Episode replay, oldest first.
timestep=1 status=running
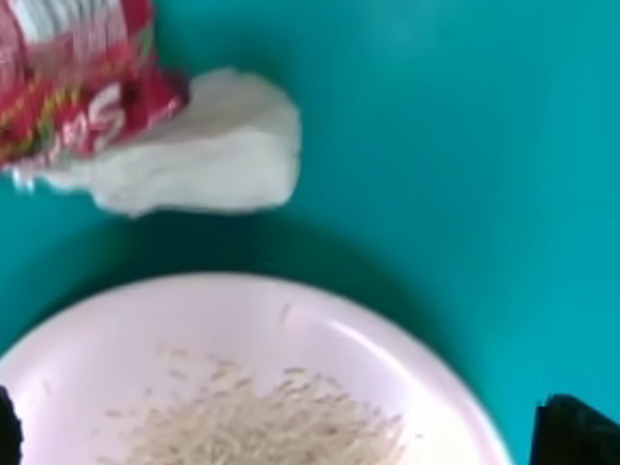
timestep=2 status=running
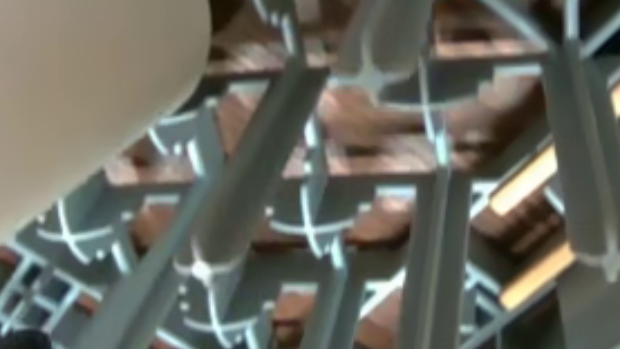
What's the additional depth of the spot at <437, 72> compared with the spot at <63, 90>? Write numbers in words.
five centimetres
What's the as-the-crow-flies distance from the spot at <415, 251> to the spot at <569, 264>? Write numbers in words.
six centimetres
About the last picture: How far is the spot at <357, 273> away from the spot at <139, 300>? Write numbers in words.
eight centimetres
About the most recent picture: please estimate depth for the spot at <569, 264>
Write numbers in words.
twenty-one centimetres
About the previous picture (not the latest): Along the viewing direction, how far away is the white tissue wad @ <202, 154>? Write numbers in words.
eighteen centimetres
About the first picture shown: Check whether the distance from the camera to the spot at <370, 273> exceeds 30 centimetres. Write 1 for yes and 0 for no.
0
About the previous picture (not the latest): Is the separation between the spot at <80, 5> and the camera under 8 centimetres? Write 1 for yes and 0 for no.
0
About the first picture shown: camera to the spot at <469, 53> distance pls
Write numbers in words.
twenty-one centimetres
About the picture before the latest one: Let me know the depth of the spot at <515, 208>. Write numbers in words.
twenty-three centimetres
